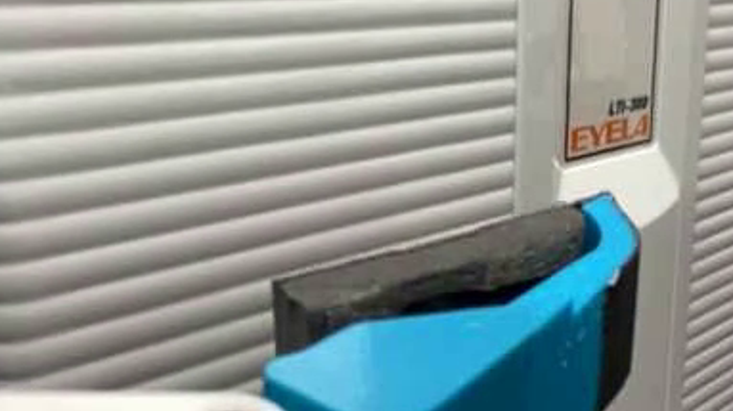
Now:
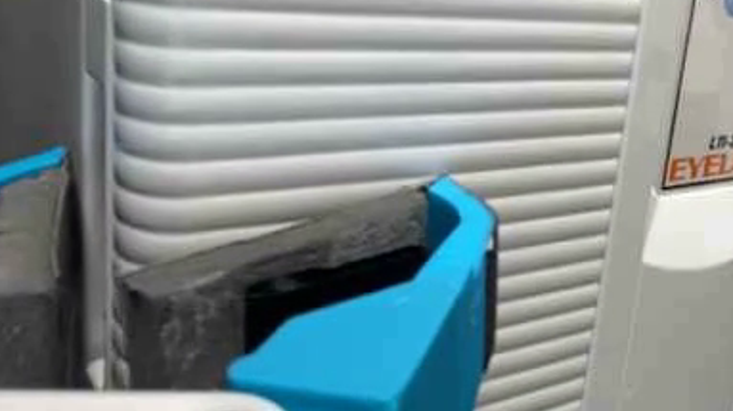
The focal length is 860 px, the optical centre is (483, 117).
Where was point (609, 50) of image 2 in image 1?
[490, 20]
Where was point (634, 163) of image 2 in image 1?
[531, 138]
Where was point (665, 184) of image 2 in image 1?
[567, 155]
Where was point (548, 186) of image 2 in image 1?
[444, 169]
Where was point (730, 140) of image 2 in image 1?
[629, 104]
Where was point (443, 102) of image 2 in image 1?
[316, 89]
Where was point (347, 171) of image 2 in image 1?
[217, 173]
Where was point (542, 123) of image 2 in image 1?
[429, 103]
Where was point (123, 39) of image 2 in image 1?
out of view
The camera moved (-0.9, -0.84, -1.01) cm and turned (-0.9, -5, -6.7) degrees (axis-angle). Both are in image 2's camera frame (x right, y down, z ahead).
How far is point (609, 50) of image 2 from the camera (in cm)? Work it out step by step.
In image 1: (490, 20)
Lens distortion: small
Without the rotation = (490, 20) rotated by (0.9, 5, 6.7) degrees = (577, 12)
Parallax in y = 12 − 50 = -38 px
Pixels from centre = 12 − 117 = -105 px
Depth = (focal length × move down − pixels from centre × move ahead) / parallax = (860 × (-0.84) − (-105) × (-1.01)) / (-38) = (-722.4 − 106.05) / (-38) = -828.45 / (-38) = 21.8 cm
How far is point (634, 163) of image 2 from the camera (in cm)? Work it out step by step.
In image 1: (531, 138)
Lens distortion: small
Without the rotation = (531, 138) rotated by (0.9, 5, 6.7) degrees = (605, 135)
Parallax in x = 605 − 634 = -29 px
Pixels from centre = 605 − 483 = 122 px
Depth = (focal length × move right − pixels from centre × move ahead) / parallax = (860 × (-0.9) − 122 × (-1.01)) / (-29) = (-774 − (-123.22)) / (-29) = -650.78 / (-29) = 22.4 cm
